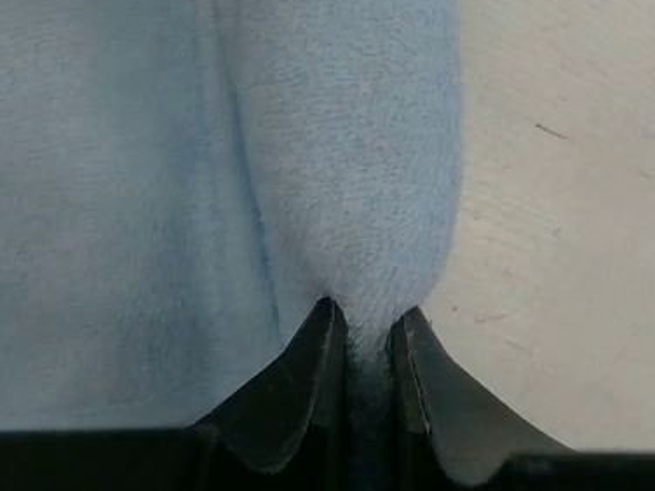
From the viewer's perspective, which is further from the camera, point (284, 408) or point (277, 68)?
point (277, 68)

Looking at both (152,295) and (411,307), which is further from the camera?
(152,295)

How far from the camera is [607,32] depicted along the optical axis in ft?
0.66

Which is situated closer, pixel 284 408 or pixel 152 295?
pixel 284 408

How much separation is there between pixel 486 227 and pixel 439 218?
0.04 metres

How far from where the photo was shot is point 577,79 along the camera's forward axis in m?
0.20

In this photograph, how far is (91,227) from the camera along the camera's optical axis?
180 millimetres

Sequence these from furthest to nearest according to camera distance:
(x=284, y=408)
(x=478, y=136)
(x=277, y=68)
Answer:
1. (x=478, y=136)
2. (x=277, y=68)
3. (x=284, y=408)

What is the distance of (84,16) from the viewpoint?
0.18 m

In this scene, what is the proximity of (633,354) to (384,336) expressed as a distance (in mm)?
102

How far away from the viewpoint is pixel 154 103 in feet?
0.60

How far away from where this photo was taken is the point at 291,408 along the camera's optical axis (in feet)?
0.29

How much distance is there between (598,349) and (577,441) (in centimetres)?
2.8

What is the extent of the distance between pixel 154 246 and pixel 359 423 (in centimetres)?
7.9

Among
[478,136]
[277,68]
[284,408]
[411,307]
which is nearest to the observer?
[284,408]

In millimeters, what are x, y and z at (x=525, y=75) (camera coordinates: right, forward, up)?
(58, 196, 50)

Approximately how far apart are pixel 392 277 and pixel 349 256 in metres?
0.01

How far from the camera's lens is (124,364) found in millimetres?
181

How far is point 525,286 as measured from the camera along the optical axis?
0.20 meters

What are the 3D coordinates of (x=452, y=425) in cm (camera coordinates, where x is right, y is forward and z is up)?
(1.5, 8.1, -2.1)

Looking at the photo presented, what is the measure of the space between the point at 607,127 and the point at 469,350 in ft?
0.26

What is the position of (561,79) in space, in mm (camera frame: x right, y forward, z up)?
(69, 198, 49)

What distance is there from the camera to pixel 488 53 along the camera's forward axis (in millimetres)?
194
